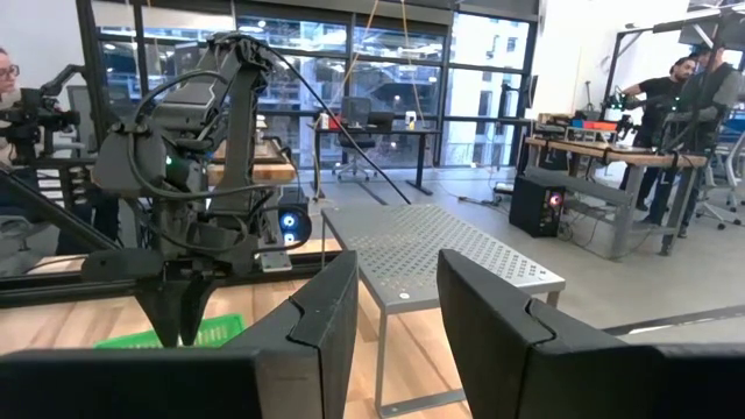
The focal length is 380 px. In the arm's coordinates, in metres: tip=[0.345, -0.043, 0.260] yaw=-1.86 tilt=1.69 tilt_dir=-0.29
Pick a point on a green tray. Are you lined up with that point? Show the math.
Green tray: at (221, 327)
Going straight down, the gripper lands: below the image
Gap right in the image ≈ -0.187 m
Gap up in the image ≈ 0.307 m
Image right, in the arm's axes = (cos(yaw), sin(yaw)) = (cos(-1.86), sin(-1.86)) = (-0.285, -0.958)
Image up, in the arm's axes = (-sin(yaw), cos(yaw)) = (0.958, -0.285)
Move = gap right × image right + gap up × image up = -0.187 × (-0.285, -0.958) + 0.307 × (0.958, -0.285) = (0.347, 0.092) m
Target = tip + move = (0.345, -0.043) + (0.347, 0.092) = (0.692, 0.049) m
Length of the move = √(0.347² + 0.092²) = 0.359 m
Lined up (within 0.02 m)? 0.359 ≥ 0.02, so no
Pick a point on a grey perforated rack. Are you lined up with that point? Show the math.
Grey perforated rack: at (397, 236)
Going straight down, the gripper lands: below the image
Gap right in the image ≈ 0.028 m
Gap up in the image ≈ 0.403 m
Image right, in the arm's axes = (cos(yaw), sin(yaw)) = (cos(-1.86), sin(-1.86)) = (-0.285, -0.958)
Image up, in the arm's axes = (-sin(yaw), cos(yaw)) = (0.958, -0.285)
Move = gap right × image right + gap up × image up = 0.028 × (-0.285, -0.958) + 0.403 × (0.958, -0.285) = (0.378, -0.142) m
Target = tip + move = (0.345, -0.043) + (0.378, -0.142) = (0.723, -0.185) m
Length of the move = √(0.378² + (-0.142)²) = 0.404 m
Lined up (within 0.02 m)? 0.404 ≥ 0.02, so no
